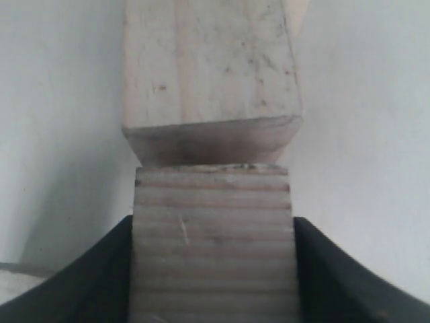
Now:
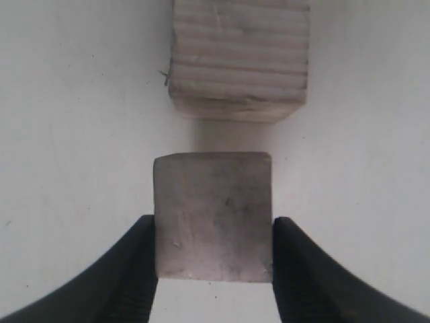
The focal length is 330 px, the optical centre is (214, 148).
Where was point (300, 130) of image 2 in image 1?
hidden
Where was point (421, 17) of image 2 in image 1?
[393, 125]
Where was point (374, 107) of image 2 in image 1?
[368, 221]
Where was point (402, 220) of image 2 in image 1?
out of view
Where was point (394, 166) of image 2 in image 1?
[406, 288]
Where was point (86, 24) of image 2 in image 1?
[55, 164]
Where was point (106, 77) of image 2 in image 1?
[74, 218]
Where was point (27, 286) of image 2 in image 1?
out of view
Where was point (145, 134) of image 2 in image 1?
hidden
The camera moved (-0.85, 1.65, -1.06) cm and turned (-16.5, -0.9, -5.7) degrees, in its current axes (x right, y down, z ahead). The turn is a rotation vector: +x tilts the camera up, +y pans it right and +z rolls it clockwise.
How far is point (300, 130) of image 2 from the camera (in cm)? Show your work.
Same point in image 1: hidden, so can't triangulate
Depth: about 16.8 cm
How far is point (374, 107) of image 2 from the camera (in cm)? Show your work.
Same point in image 1: (368, 221)
Lens distortion: small
Without the rotation = (368, 221) rotated by (16.5, 0.9, 5.7) degrees = (367, 140)
Shift in y = 140 - 107 = 33 px
Pixels from centre = 140 - 148 = -8 px
Depth = (focal length * move down - pixels from centre * move ahead) / shift = (330 * 1.65 - (-8) * (-1.06)) / 33 = (544.5 - 8.48) / 33 = 536.02 / 33 = 16.2 cm
